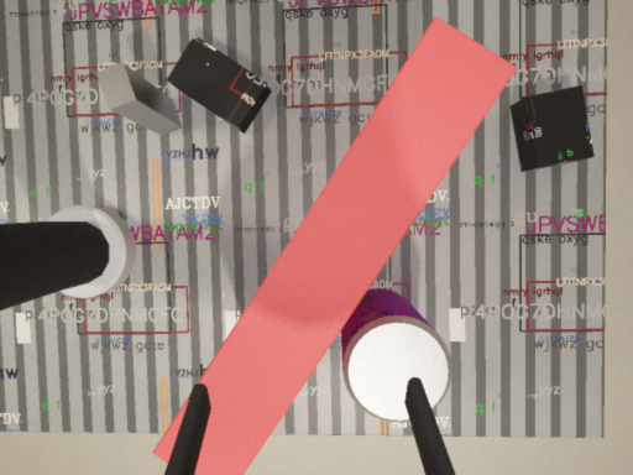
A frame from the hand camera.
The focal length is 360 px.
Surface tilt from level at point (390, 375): 0°
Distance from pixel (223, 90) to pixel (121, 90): 87 mm
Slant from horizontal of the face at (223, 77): 0°
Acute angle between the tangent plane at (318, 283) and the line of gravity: 90°
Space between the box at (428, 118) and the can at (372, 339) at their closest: 24 mm
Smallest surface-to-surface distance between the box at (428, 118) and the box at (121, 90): 164 mm
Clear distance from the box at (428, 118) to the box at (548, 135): 89 mm
